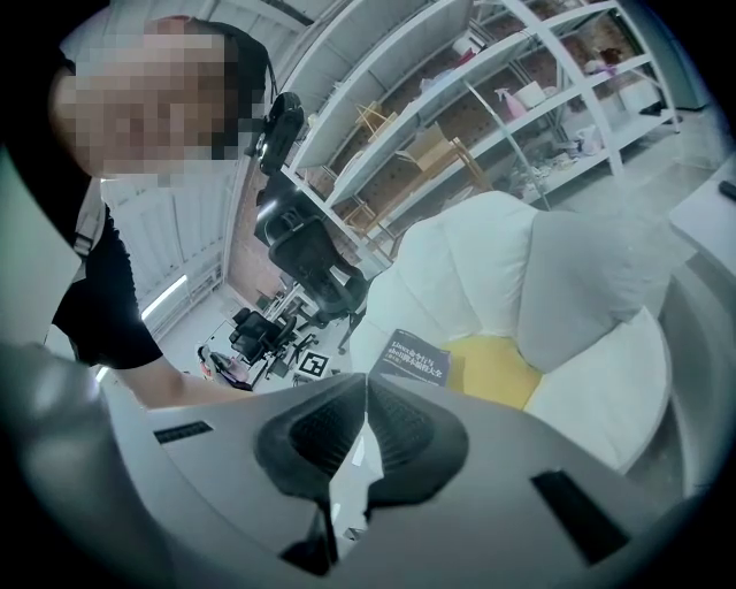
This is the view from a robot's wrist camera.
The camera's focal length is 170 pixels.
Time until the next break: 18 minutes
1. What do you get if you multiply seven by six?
Seven multiplied by six is forty-two.
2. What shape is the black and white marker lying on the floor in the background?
Square
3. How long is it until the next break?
The next break is in 18 minutes.
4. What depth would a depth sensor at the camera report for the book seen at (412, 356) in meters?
0.43 m
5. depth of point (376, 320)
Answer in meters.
0.65 m
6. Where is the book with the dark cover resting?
It is resting on the padded white seat with the yellow middle.
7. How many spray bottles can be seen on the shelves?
One
